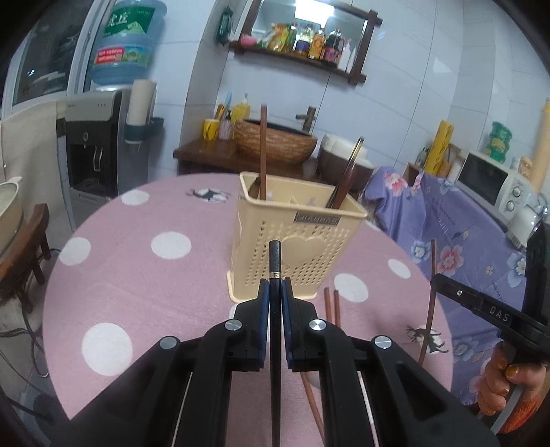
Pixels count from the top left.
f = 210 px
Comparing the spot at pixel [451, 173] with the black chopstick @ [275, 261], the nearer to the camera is the black chopstick @ [275, 261].
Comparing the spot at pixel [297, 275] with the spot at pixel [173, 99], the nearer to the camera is the spot at pixel [297, 275].
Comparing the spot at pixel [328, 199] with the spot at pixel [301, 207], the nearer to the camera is the spot at pixel [301, 207].
